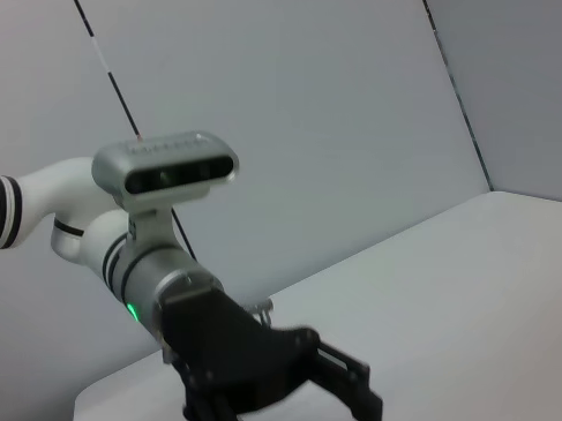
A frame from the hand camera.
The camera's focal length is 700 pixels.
How long would a straight line from pixel column 496, row 317 to pixel column 384, row 308 be? In cm, please. Round it. Digits only.
14

How far is pixel column 29, row 261 located from pixel column 358, row 265? In cm, please. Round it. Digits only.
40

200 centimeters: is pixel column 358, row 265 farther than that from the camera?
no

what is distance of pixel column 495, row 158 to the camera
In cm, please. Round it. Digits only.
92

